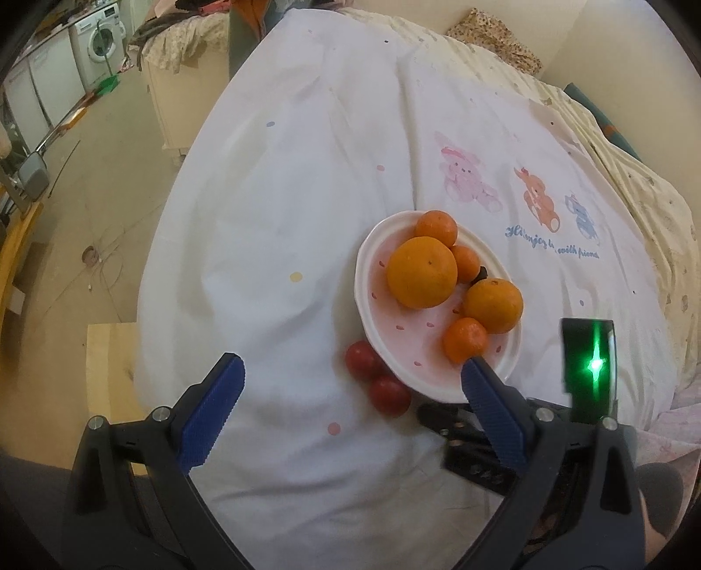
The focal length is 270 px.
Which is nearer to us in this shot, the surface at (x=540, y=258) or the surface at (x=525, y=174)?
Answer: The surface at (x=540, y=258).
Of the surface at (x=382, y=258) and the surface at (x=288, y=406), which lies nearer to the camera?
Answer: The surface at (x=288, y=406).
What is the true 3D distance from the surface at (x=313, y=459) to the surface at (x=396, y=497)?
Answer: 7.7 cm.
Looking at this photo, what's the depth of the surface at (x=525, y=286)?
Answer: 29.4 cm.
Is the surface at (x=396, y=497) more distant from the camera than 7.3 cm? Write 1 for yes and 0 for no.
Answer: 1
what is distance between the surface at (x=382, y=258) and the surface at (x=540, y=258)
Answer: 25.7 cm.
